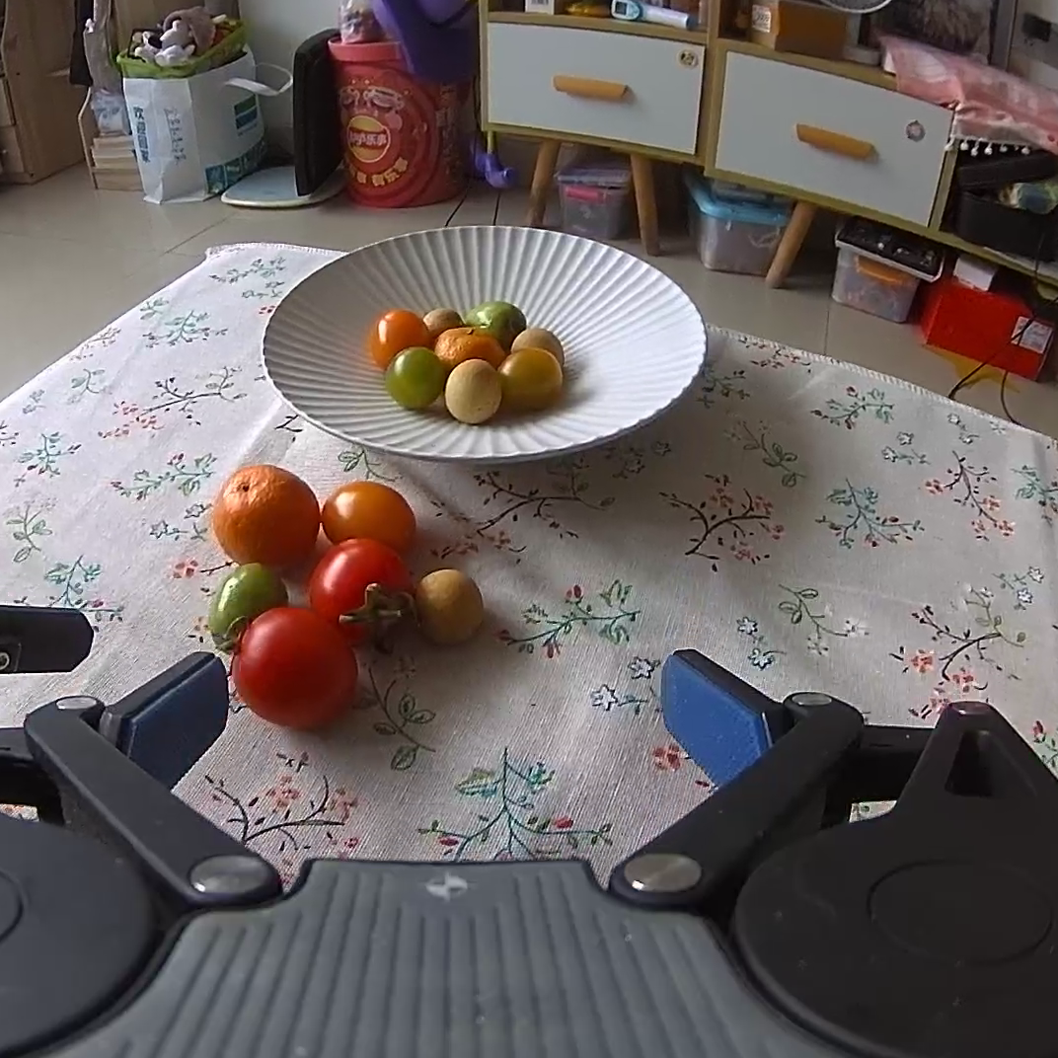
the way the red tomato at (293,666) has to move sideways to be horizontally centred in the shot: right.
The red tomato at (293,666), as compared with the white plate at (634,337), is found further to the left in the image.
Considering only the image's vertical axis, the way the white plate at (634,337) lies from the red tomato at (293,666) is up.
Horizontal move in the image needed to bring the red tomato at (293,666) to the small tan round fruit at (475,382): right.
